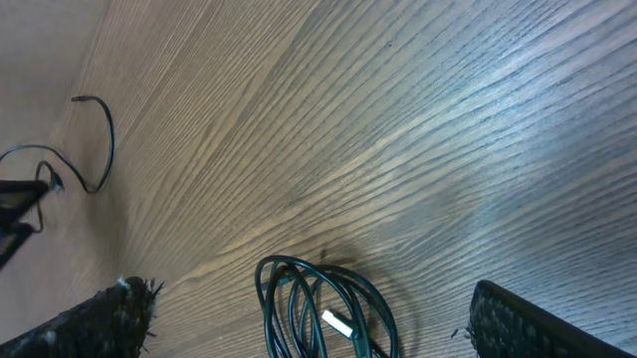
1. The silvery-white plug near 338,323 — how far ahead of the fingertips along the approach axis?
That'd be 121 mm.
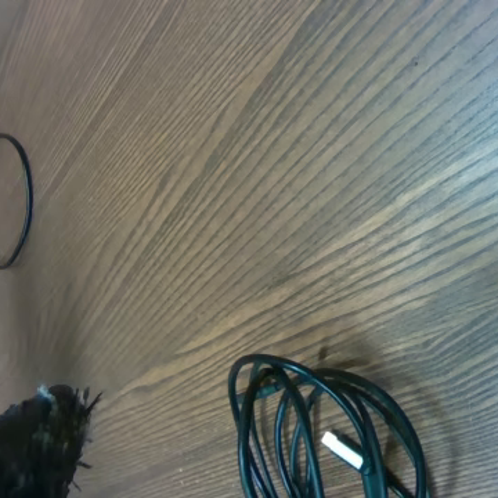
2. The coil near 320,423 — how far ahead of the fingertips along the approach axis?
That'd be 142 mm.
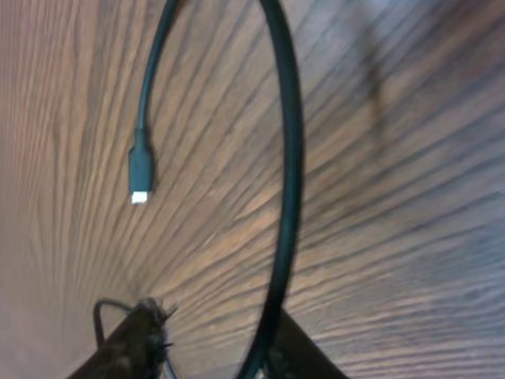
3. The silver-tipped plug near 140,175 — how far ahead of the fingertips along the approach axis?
That'd be 91 mm.
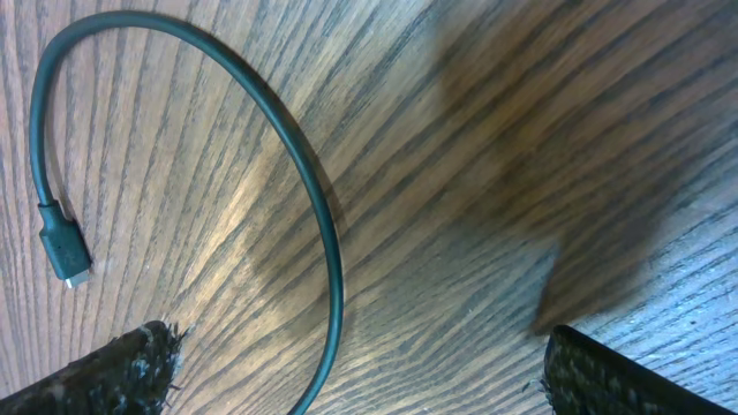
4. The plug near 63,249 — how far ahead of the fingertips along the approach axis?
That'd be 60 mm.
